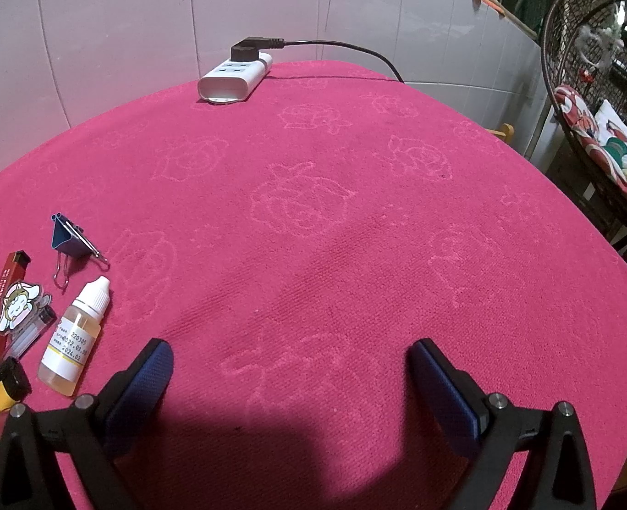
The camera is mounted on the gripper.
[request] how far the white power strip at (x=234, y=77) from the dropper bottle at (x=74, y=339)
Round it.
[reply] About 26 cm.
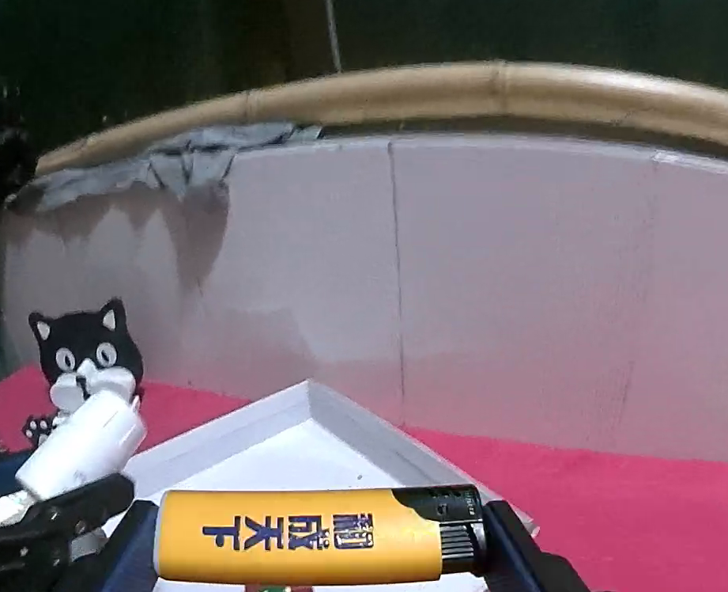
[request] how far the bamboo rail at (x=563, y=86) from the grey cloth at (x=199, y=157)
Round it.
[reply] About 30 cm.
